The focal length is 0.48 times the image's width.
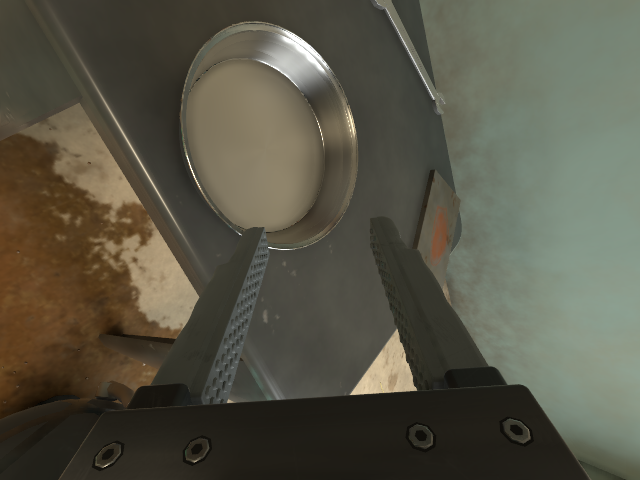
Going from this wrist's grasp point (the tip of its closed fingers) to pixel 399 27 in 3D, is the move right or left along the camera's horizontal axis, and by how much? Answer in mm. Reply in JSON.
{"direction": "right", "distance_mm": 94}

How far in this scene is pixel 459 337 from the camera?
84 millimetres

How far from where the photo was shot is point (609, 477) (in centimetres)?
152.3

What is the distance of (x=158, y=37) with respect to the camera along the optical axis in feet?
0.652

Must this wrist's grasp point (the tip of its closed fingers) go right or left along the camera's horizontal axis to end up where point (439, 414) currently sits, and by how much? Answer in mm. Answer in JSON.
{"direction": "right", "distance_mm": 21}

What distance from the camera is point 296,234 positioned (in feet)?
0.820

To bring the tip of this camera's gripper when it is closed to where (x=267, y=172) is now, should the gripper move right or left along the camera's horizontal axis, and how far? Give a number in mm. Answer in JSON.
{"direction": "left", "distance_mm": 40}

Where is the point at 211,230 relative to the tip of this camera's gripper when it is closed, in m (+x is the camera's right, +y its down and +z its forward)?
(-0.077, -0.005, 0.060)

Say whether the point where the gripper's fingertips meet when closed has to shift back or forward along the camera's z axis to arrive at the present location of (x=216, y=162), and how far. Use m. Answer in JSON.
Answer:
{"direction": "forward", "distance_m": 0.048}

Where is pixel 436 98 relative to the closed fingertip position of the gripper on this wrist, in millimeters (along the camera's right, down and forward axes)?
(163, -195, 277)

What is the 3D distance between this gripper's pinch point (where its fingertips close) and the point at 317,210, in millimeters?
108

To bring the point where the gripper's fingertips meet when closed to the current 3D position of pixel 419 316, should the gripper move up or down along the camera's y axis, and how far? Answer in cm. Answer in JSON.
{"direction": "down", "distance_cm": 2.4}

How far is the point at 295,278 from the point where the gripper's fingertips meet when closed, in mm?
125

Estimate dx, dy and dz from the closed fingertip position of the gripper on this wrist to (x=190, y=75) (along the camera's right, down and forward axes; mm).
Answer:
(-70, -88, 6)

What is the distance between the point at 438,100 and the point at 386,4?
148 millimetres

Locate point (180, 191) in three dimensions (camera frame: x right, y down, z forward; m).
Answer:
(-0.093, -0.032, 0.212)

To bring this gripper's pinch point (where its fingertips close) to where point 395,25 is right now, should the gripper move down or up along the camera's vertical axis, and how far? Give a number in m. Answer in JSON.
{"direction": "up", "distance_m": 0.247}

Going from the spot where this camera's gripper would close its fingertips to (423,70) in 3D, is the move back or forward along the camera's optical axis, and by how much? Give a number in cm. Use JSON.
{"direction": "forward", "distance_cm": 25.0}
